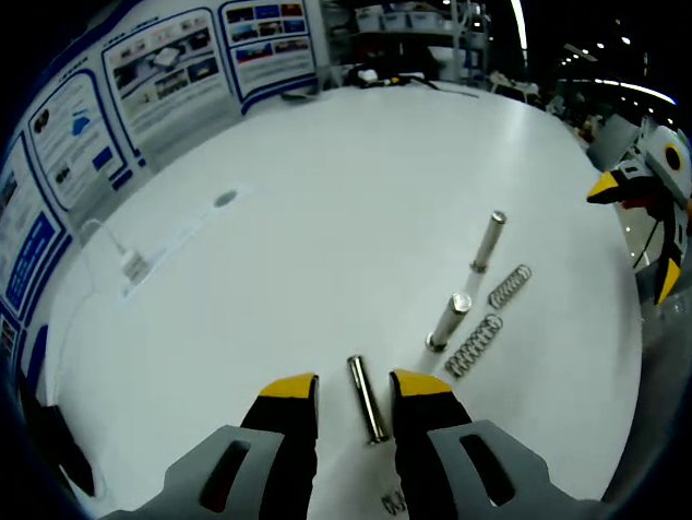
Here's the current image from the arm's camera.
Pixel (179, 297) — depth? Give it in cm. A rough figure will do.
Looks like 20 cm.
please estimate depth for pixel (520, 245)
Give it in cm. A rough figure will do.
That's 19 cm.
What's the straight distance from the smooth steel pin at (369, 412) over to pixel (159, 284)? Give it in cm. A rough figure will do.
27 cm
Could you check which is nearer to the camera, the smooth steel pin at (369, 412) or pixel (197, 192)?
It's the smooth steel pin at (369, 412).
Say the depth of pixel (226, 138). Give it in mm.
I'd say 604 mm.
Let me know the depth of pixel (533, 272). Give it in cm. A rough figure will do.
Close to 16 cm.
